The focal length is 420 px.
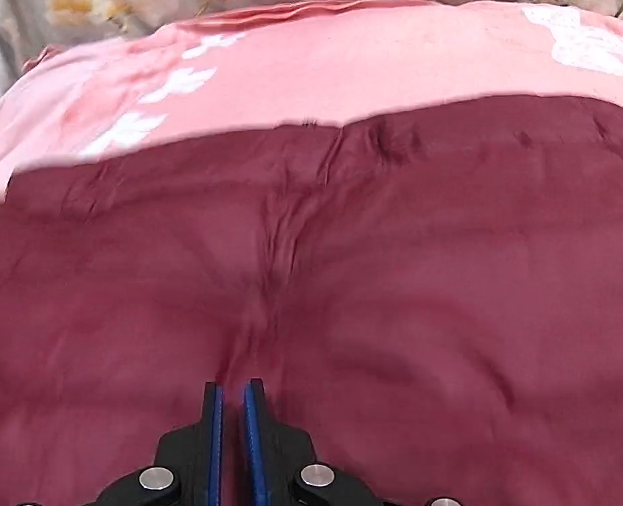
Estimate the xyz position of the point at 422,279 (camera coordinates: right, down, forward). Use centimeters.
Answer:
(3.9, 0.9, 14.2)

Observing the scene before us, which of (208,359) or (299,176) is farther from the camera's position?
(299,176)

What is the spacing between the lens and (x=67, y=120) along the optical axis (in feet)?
1.760

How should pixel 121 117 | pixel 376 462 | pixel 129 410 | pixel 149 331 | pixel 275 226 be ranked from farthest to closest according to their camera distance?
pixel 121 117
pixel 275 226
pixel 149 331
pixel 129 410
pixel 376 462

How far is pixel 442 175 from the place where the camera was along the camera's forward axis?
0.604 ft

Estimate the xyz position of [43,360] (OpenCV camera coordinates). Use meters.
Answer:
(-0.110, 0.044, 0.143)

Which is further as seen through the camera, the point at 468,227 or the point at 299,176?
the point at 299,176

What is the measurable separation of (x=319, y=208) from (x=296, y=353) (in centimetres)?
7.4

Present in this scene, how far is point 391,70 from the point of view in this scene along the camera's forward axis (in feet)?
1.405

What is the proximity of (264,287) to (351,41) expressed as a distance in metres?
0.471

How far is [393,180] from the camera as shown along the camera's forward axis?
0.621 ft

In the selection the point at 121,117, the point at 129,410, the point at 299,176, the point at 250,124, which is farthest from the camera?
the point at 121,117

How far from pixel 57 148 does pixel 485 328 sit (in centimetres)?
59.0

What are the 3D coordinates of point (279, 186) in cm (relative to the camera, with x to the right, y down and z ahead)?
(-1.5, -3.3, 20.7)

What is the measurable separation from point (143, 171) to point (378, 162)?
139 mm

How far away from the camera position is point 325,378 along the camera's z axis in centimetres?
12.7

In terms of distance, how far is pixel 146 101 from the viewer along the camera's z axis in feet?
1.758

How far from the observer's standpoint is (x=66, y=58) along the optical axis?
0.632 metres

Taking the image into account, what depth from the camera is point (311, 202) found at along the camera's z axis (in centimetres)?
19.3

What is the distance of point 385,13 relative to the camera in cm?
56.0

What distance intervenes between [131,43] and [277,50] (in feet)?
1.041

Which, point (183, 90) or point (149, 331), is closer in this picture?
point (149, 331)

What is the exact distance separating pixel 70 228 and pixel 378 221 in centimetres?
16.9
